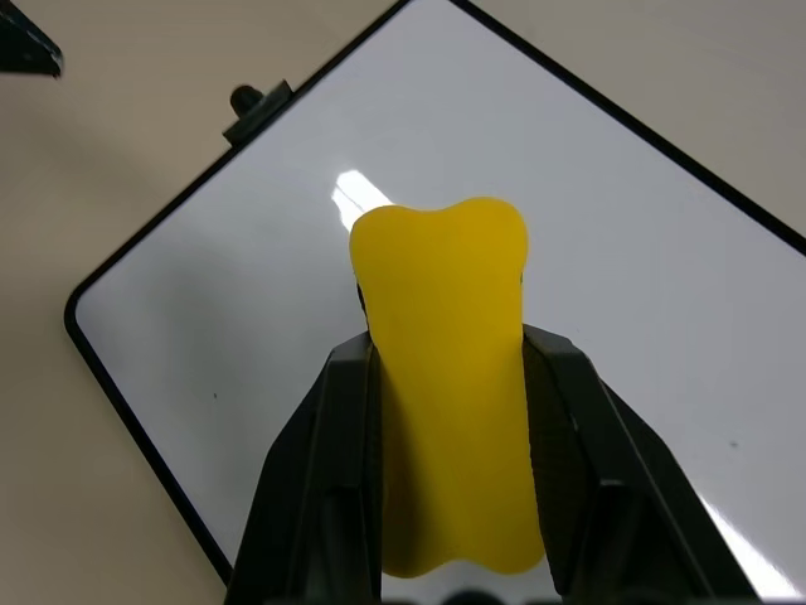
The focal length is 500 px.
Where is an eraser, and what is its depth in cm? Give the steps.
Location: (443, 417)
Opposite edges: (436, 209), (455, 559)
Span in pixels = sqrt((455 - 436)^2 + (559 - 209)^2) = 351 px
Real span ≈ 6.4 cm
Distance from the camera = focal length * real span / span in pixels = 500 * 6.4 / 351 = 9.1 cm
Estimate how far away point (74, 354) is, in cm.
17.8
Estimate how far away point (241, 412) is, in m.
0.163
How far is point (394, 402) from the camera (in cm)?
8.9
